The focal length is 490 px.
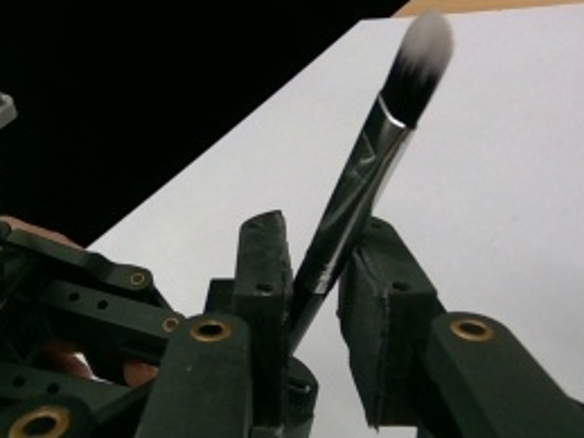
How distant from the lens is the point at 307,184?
0.404 meters

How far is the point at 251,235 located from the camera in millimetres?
97

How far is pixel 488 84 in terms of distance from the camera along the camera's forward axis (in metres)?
0.383

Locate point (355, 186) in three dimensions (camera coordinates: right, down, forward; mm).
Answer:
(10, -5, 81)

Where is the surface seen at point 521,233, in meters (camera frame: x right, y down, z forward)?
(0.121, 0.008, 0.263)

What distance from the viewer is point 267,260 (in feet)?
0.288

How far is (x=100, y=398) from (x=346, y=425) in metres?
0.136

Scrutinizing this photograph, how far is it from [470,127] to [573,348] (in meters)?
0.188

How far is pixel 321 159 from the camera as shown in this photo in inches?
16.67

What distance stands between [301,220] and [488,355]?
1.008 ft

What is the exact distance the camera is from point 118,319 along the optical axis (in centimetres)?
14.6

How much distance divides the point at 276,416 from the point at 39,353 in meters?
0.114

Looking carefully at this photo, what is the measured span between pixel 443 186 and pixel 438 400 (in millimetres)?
266

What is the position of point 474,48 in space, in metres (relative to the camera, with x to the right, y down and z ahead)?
(0.158, -0.148, 0.432)

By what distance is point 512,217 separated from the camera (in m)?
0.274

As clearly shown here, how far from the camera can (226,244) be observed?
1.298ft

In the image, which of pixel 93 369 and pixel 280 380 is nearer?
pixel 280 380

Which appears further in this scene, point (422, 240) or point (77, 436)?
point (422, 240)

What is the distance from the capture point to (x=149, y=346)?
0.147m

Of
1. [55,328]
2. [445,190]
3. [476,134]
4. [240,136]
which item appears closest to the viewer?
[55,328]

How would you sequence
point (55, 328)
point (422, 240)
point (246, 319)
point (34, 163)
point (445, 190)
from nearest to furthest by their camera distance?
point (246, 319)
point (55, 328)
point (422, 240)
point (445, 190)
point (34, 163)

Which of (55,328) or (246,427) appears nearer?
(246,427)

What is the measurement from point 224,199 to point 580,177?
0.286 metres
